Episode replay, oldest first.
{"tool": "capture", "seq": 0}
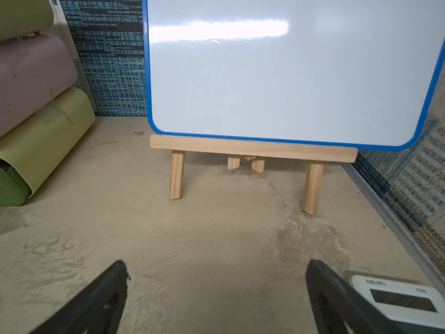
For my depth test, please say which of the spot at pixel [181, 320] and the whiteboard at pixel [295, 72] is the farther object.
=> The whiteboard at pixel [295, 72].
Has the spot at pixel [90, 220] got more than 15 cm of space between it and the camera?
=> Yes.
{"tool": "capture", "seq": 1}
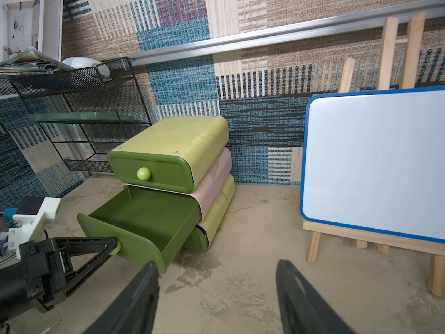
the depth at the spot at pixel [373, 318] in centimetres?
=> ~29.4 cm.
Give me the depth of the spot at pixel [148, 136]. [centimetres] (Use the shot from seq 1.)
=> ~41.0 cm.
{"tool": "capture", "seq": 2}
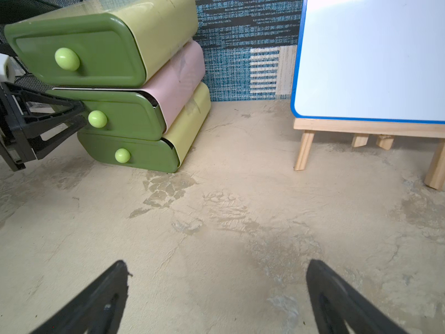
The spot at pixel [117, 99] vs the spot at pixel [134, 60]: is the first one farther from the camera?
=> Yes.
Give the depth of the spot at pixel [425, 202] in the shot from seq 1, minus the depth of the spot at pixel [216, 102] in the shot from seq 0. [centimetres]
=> 8.3 cm.
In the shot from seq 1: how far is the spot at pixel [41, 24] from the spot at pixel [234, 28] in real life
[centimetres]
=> ~47.9 cm.
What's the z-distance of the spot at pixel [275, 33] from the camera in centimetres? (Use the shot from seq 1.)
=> ~42.4 cm.
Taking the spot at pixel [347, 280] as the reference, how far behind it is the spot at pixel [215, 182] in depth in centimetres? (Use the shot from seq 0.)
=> ~9.4 cm.
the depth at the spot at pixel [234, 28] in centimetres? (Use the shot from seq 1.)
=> ~46.0 cm.
